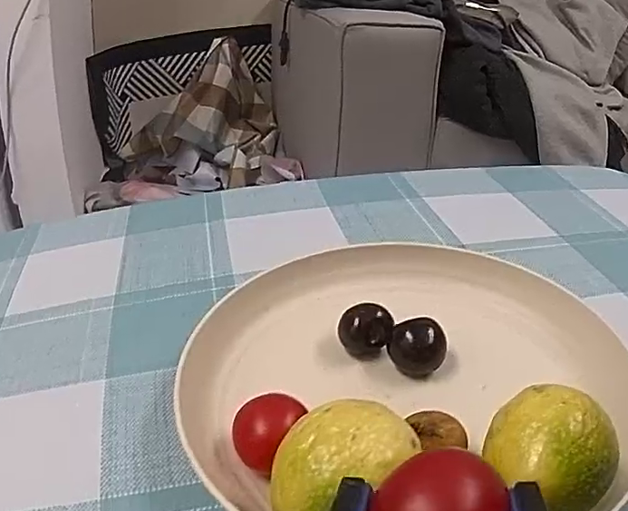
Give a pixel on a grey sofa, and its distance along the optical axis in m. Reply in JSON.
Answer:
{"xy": [361, 93], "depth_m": 0.912}

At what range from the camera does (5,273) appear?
34.9 centimetres

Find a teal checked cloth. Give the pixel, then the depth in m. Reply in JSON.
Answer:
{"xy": [2, 364], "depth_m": 0.268}

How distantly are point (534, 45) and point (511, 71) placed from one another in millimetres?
210

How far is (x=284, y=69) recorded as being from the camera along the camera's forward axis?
1.336 meters

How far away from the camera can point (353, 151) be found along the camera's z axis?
972mm

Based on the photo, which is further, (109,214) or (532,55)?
(532,55)

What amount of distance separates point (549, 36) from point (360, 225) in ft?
3.287

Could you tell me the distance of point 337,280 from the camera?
0.293 m

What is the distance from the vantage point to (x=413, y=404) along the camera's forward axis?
0.228m

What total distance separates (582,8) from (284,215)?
1133 mm

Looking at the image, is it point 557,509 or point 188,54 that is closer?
point 557,509

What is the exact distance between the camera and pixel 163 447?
0.714 ft

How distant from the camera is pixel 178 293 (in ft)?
1.037

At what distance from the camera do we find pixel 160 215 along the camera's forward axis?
0.407 meters

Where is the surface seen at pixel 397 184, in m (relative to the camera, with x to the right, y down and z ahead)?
(0.065, -0.057, 0.443)

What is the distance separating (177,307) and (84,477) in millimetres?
119

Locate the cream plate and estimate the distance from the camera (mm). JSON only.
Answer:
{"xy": [509, 291], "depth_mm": 276}

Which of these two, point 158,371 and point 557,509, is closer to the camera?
point 557,509

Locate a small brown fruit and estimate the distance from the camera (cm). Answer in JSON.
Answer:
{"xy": [437, 427], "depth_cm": 18.4}

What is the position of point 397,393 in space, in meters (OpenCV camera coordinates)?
(0.036, 0.059, 0.234)
